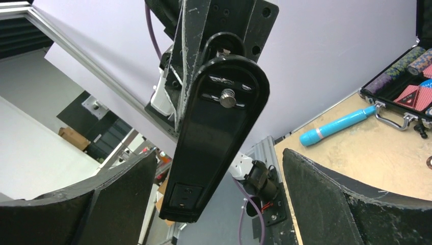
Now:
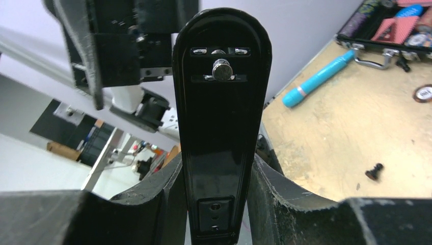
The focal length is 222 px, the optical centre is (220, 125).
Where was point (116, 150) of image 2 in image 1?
[128, 150]
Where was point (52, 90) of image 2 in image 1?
[87, 83]
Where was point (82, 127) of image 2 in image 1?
[103, 122]
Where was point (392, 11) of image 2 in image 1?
[417, 80]
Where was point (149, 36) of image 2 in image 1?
hidden
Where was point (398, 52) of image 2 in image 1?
[417, 118]
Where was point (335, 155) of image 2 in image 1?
hidden
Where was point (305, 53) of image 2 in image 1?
[328, 98]
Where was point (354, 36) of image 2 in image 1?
[378, 94]
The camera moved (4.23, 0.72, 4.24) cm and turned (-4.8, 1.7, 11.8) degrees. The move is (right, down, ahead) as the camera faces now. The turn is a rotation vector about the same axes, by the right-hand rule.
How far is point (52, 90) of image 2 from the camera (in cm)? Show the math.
Same point in image 1: (87, 83)
Lens distortion: small
With the camera's turn undone = (87, 83) rotated by (4.8, -1.7, -11.8) degrees = (68, 93)
Parallax in x = 68 − 52 = 16 px
Pixels from centre = 68 − 220 = -152 px
Depth = (focal length × move right − pixels from centre × move ahead) ÷ parallax = (222 × 4.23 − (-152) × 4.24) ÷ 16 = (939.06 − (-644.48)) ÷ 16 = 1583.54 ÷ 16 = 99.0 cm
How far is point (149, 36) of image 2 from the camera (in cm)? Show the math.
Same point in image 1: hidden, so can't triangulate
Estimated depth ≈ 22.5 cm
